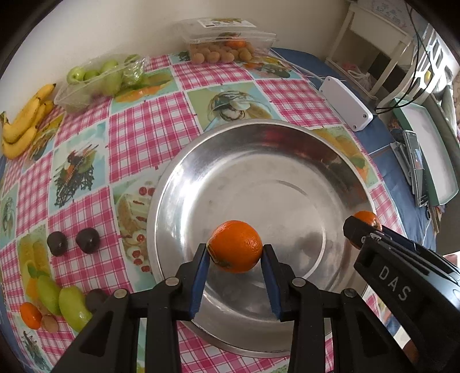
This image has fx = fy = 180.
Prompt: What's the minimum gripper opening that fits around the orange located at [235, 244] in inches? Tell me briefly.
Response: Roughly 1.3 inches.

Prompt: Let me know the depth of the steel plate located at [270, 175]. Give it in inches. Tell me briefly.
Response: Approximately 7.4 inches.

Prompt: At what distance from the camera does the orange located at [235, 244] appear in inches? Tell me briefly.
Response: Looks like 4.1 inches.

